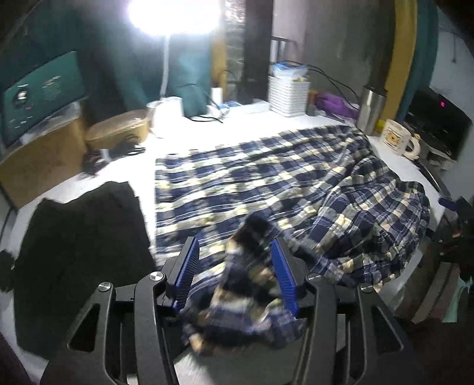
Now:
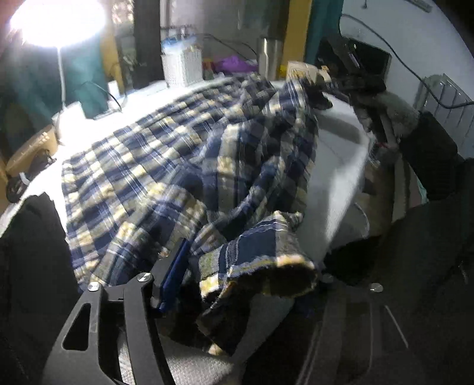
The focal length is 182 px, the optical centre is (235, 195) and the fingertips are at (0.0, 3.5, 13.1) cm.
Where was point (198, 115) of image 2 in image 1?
[302, 164]
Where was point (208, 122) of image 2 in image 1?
[311, 176]
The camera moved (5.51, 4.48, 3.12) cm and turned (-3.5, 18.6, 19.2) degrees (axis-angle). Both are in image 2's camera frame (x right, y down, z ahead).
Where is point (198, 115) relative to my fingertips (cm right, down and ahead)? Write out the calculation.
Same point in image 1: (302, 164)
Lens distortion: too large to triangulate
Depth by eye ≈ 28.9 cm
Right of the camera ≈ -6.4 cm
Down from the camera ≈ -13.7 cm
Offset = (right, down, depth) - fingertips = (-6.4, -13.7, 28.9) - (0.0, 3.5, 13.1) = (-6.4, -17.2, 15.8) cm
If I closed now, would that point be between the fingertips? no
